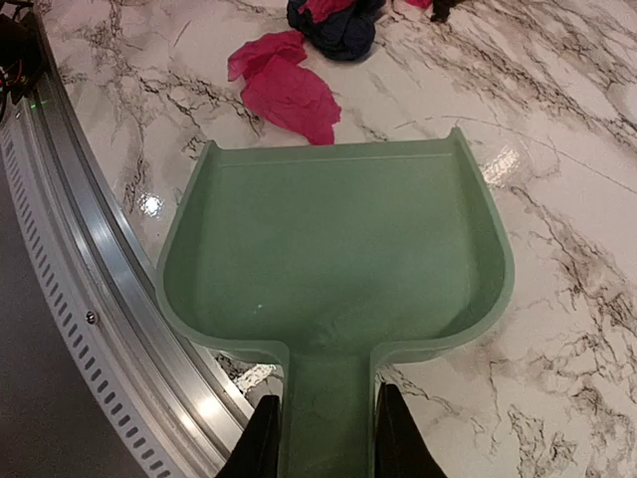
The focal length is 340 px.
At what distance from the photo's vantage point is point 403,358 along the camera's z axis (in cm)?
10.0

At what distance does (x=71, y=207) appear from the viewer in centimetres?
24.4

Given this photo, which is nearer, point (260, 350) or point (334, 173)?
point (260, 350)

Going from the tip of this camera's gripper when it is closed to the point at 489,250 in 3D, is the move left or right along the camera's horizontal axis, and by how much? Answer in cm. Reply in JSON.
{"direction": "right", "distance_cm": 7.5}

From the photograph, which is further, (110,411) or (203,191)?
(110,411)

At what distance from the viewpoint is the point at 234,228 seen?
16.5 centimetres

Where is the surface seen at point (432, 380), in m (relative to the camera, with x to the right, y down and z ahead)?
(0.067, 0.079, 0.169)

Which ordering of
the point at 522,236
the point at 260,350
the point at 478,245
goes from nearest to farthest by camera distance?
the point at 260,350, the point at 478,245, the point at 522,236

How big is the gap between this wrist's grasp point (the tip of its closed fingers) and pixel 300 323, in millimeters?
47

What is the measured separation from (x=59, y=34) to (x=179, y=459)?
0.47 meters

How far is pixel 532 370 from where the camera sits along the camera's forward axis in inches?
6.15

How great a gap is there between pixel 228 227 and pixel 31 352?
27.5 centimetres

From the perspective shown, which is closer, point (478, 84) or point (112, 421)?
point (478, 84)

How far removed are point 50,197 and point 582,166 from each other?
0.42 m

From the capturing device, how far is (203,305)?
0.14m

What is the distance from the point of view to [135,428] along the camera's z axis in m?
0.21

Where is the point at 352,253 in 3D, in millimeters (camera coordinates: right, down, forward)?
(19, 7, 152)

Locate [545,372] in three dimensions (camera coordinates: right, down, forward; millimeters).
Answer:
(135, 78, 154)

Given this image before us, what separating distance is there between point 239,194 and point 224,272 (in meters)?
0.04

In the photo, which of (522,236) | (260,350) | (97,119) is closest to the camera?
(260,350)

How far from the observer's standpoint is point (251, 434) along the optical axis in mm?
73

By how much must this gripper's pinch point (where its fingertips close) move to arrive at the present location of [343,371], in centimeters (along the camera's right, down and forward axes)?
(0.9, -1.1, 0.4)

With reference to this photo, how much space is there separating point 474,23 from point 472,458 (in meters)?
0.28

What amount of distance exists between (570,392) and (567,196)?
117 mm

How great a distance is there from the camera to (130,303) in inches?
8.61

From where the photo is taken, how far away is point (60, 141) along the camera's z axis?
25.8cm

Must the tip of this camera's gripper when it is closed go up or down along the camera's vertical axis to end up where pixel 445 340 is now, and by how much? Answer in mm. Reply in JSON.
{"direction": "up", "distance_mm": 20}
